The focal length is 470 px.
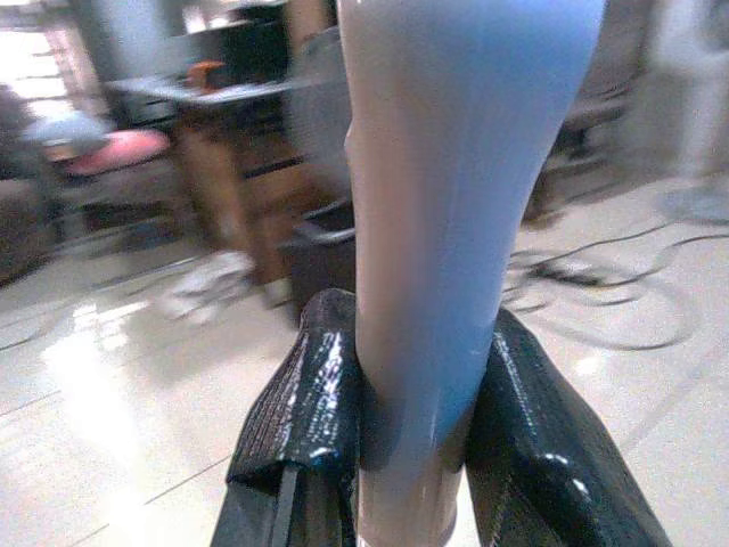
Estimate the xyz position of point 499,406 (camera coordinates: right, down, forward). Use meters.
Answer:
(0.018, 0.018, 0.064)

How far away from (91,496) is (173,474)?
0.163 m

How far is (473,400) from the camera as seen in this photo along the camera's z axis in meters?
0.068

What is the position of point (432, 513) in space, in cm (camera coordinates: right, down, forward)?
(1.1, 4.4, 8.5)

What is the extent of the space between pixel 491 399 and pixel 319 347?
0.087 ft

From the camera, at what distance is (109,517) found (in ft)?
2.963

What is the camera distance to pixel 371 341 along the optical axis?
6.5 centimetres

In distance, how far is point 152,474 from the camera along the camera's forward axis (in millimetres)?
973

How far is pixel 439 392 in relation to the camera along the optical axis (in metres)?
0.063

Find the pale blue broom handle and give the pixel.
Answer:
(455, 217)

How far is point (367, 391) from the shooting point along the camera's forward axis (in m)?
0.068

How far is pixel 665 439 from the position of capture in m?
0.957

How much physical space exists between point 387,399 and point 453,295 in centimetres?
2.0

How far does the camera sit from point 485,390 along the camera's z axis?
0.230ft
